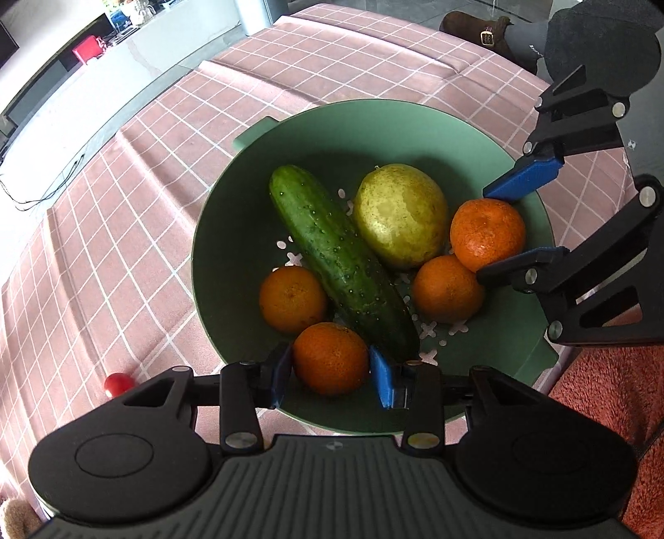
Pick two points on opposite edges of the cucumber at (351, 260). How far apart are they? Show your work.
True size ≈ 3.4 cm
Endpoints: (320, 281), (369, 248)
Size in pixels = √((369 − 320)² + (281 − 248)²) = 59 px
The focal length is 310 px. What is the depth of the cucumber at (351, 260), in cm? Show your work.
Depth = focal length × true size ÷ size in pixels = 310 × 3.4 ÷ 59 = 17.9 cm
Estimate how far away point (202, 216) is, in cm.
16.0
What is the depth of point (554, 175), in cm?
11.7
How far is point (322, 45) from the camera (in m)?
0.34
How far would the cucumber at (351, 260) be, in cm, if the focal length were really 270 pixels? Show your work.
Depth = focal length × true size ÷ size in pixels = 270 × 3.4 ÷ 59 = 15.6 cm
